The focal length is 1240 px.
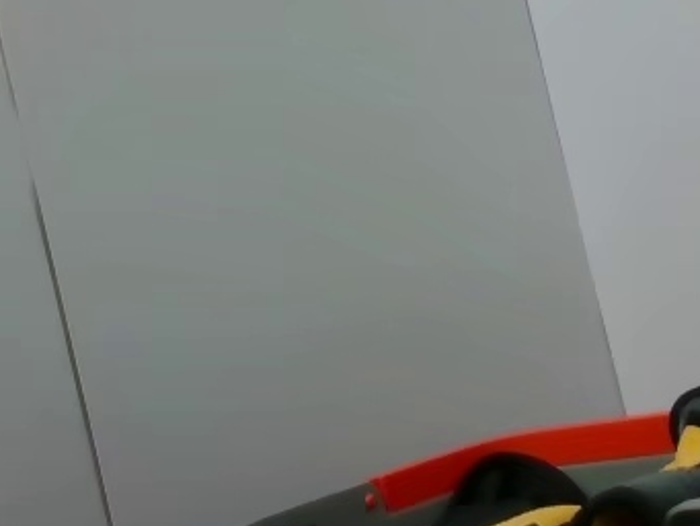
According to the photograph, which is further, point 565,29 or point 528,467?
point 565,29

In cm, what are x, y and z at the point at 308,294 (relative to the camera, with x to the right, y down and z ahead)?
(-2.8, 2.2, 84.5)

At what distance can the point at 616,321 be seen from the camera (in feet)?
3.04

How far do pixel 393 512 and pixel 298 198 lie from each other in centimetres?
23.3

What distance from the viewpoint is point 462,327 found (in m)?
0.89

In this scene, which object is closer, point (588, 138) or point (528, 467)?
point (528, 467)

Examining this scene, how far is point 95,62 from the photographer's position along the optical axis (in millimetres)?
796

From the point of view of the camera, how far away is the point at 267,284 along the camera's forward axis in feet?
2.73

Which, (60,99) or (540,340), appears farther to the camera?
(540,340)

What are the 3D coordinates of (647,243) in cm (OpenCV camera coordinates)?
(21.0, -1.4, 89.2)

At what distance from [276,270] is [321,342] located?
58 millimetres

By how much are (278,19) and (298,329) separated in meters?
0.21

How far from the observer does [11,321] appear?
0.76 metres

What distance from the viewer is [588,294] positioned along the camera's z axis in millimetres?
933

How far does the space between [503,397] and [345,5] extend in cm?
30.1

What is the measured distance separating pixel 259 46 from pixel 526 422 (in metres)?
0.33

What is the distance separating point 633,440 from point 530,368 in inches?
6.76

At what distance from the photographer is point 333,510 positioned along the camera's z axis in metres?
0.69

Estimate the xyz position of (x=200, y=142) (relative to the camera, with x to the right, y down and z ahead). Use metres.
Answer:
(-0.100, -0.080, 0.823)

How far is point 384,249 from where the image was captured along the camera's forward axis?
34.25 inches

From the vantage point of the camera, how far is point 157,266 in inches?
31.70
